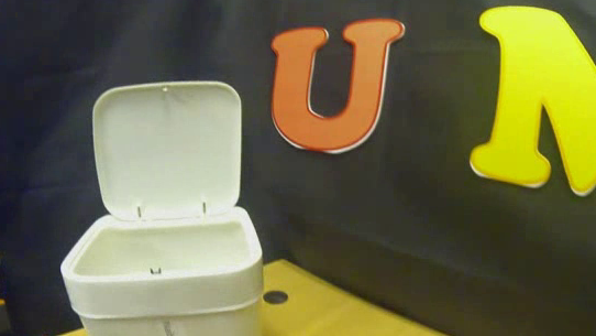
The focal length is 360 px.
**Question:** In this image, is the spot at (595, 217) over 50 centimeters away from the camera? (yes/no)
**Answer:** No

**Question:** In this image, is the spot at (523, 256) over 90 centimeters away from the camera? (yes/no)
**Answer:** No

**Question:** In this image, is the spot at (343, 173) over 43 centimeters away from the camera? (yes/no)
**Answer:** Yes

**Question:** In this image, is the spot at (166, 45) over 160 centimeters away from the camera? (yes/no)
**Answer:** No

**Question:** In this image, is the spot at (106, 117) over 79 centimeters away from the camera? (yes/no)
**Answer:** No

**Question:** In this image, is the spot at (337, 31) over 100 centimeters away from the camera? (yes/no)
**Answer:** No

